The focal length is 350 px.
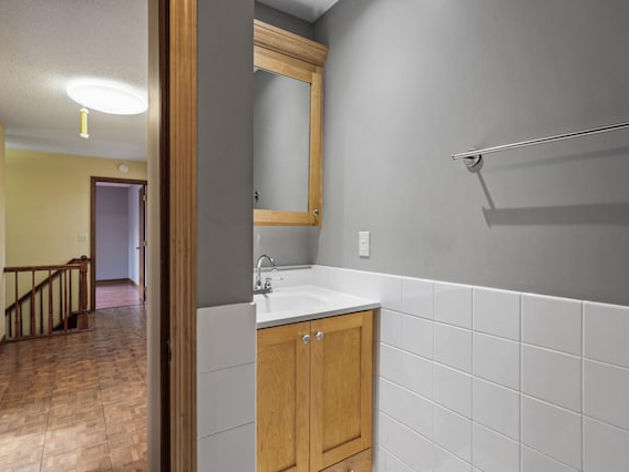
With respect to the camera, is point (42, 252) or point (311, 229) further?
point (42, 252)

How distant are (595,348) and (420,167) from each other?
2.97ft

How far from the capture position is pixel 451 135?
1.46m

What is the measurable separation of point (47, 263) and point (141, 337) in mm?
2424

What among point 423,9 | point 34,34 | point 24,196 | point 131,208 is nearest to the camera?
point 423,9

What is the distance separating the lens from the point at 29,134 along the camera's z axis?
4.13 m

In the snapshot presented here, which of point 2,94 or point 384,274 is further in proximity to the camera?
point 2,94

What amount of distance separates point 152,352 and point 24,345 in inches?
147

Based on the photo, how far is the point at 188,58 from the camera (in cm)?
87

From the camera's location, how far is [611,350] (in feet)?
3.32

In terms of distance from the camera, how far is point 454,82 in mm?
1451

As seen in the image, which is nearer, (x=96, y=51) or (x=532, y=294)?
(x=532, y=294)

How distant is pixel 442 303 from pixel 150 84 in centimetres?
138

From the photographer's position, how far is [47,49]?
2.22 m

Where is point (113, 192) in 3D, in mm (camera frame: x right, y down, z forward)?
(-4890, -1064, 8366)

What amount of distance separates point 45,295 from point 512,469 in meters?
6.06

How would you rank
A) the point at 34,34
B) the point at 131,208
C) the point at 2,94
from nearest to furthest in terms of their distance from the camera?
the point at 34,34 → the point at 2,94 → the point at 131,208

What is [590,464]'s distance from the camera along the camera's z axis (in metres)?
1.05

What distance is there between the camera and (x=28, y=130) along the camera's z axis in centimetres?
396

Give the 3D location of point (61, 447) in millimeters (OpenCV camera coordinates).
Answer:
(-1444, 1203, 1957)

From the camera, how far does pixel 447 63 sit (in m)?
1.48

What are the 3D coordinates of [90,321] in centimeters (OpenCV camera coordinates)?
(-300, 115, 460)

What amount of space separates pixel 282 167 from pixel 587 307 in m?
1.61
